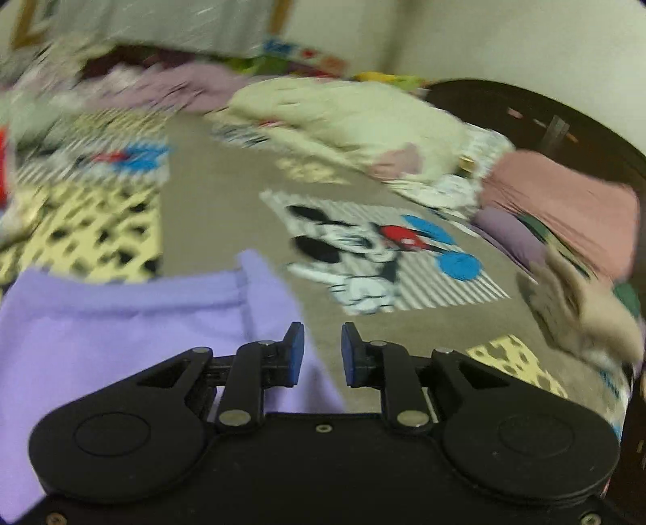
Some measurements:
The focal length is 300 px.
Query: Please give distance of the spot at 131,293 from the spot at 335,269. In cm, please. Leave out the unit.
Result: 23.5
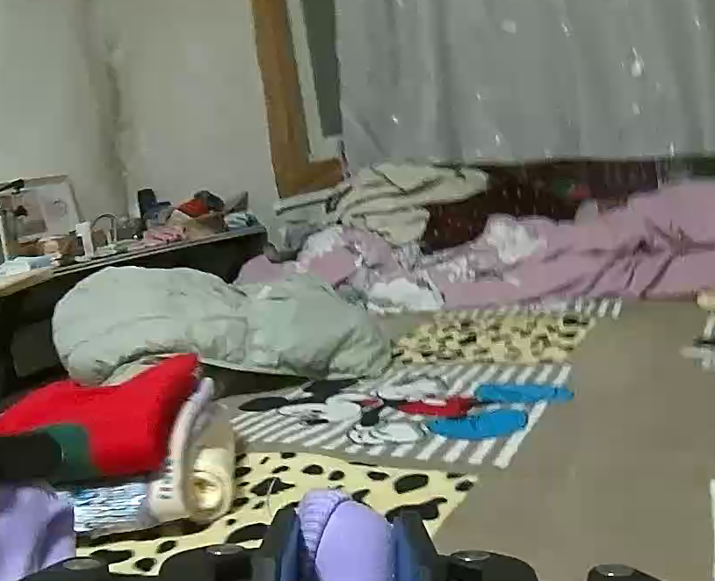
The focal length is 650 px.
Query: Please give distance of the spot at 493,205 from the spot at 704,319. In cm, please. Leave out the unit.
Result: 68.2
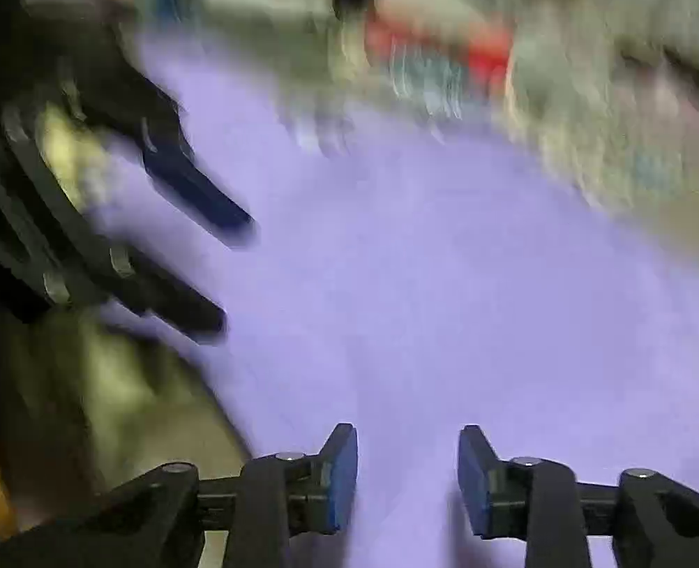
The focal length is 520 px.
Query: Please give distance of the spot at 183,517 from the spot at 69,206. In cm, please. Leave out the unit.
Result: 12.6
